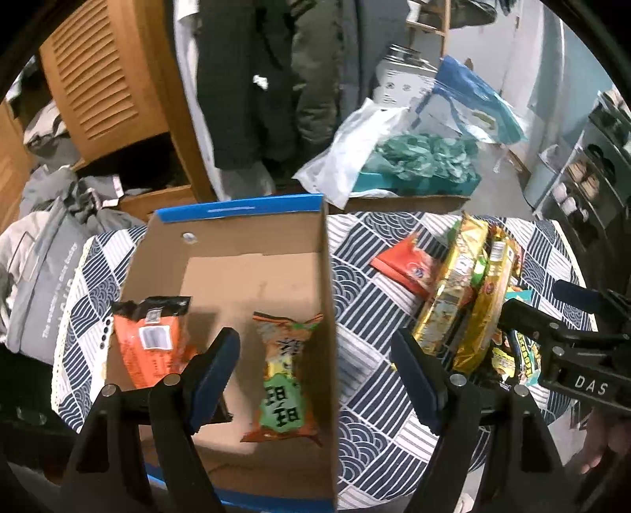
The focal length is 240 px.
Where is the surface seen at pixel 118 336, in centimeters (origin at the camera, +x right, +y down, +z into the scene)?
(-18.6, 6.8, 16.8)

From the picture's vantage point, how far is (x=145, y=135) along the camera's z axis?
465 millimetres

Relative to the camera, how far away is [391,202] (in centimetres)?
50.2

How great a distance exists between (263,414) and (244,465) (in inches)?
3.89

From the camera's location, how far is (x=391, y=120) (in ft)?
1.64

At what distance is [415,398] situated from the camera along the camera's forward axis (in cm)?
7.6

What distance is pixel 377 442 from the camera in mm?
205

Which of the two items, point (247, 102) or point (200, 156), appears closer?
point (247, 102)

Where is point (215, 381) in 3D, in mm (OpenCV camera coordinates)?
(-37, 44, 78)

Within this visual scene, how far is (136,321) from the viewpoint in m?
0.17

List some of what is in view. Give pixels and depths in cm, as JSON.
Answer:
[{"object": "orange-and-green pillow-shaped packet", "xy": [288, 379], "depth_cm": 20.3}, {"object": "bench", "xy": [366, 299], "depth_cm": 29.4}, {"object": "cardboard box", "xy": [253, 273], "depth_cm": 33.0}, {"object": "orange crinkly packet", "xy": [158, 342], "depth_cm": 17.2}]

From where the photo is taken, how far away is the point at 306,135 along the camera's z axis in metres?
0.45

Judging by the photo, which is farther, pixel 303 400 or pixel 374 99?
pixel 374 99

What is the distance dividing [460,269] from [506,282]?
0.09 m

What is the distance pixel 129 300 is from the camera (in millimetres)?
206

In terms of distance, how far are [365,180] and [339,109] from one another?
16.6 cm

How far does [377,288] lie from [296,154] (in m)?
0.37

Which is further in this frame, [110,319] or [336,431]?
[110,319]
